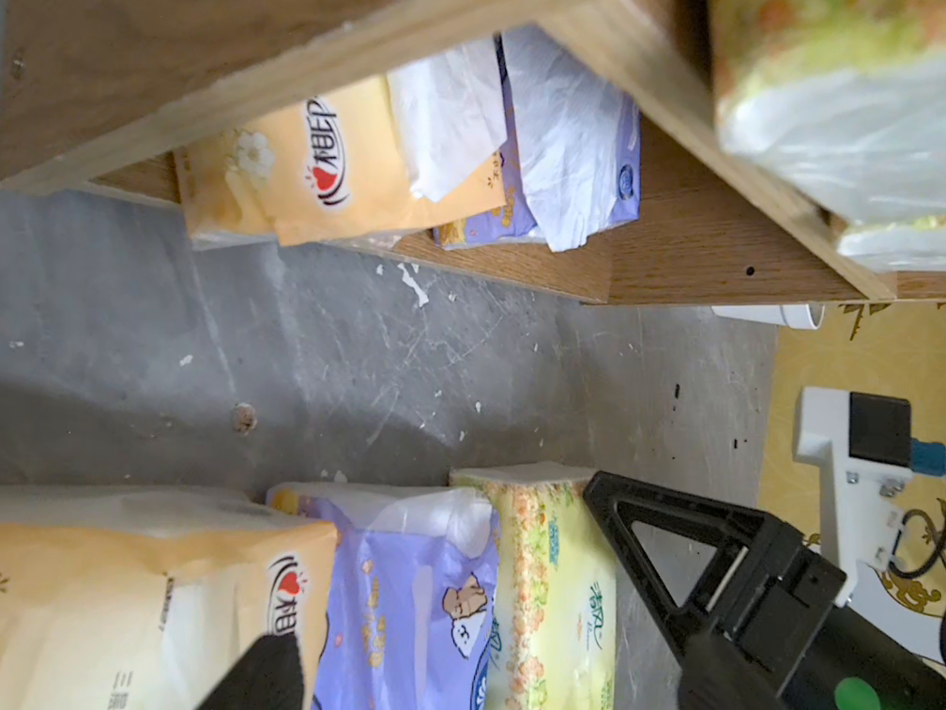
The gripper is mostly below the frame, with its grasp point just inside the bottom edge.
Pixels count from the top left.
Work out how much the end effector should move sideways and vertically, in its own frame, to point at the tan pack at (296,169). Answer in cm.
4.6 cm to the left, then 4.7 cm up
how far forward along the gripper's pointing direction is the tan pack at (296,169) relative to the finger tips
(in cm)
9.5 cm
